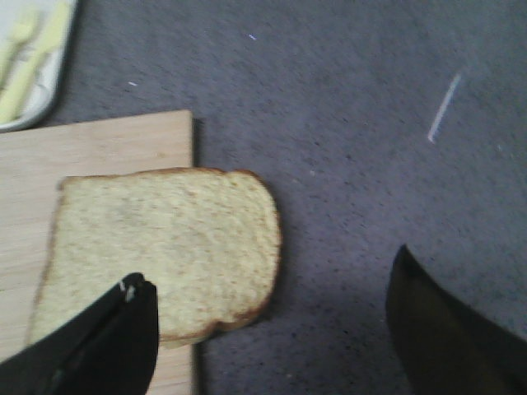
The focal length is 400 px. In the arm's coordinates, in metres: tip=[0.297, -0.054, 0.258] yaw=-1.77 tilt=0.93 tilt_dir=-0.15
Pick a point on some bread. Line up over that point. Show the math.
Bread: at (165, 248)
Going straight down, the gripper lands at: (290, 376)
Offset right in the image ≈ -0.073 m
Offset up in the image ≈ 0.070 m
Image right, in the arm's axes = (cos(yaw), sin(yaw)) = (cos(-1.77), sin(-1.77)) = (-0.198, -0.980)
Image up, in the arm's axes = (-sin(yaw), cos(yaw)) = (0.980, -0.198)
Move = offset right × image right + offset up × image up = -0.073 × (-0.198, -0.980) + 0.070 × (0.980, -0.198) = (0.083, 0.058) m
New position = tip + move = (0.297, -0.054) + (0.083, 0.058) = (0.380, 0.004) m
Distance to move = √(0.083² + 0.058²) = 0.101 m
Lined up to begin with (within 0.02 m)? 0.101 ≥ 0.02, so no
